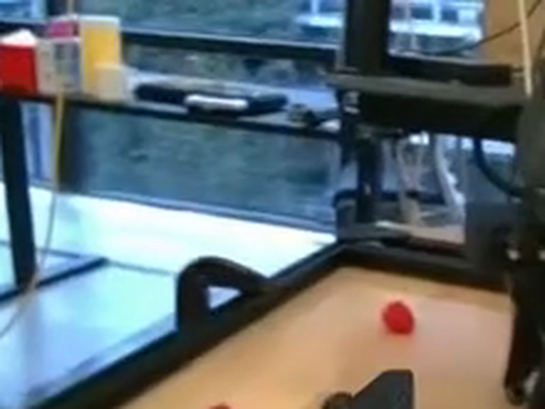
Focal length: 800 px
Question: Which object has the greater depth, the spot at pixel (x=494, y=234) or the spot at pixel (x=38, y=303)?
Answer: The spot at pixel (x=38, y=303).

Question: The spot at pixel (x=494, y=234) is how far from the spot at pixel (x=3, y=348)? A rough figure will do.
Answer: ~2.1 m.

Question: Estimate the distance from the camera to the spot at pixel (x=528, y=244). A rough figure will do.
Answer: ~0.4 m.

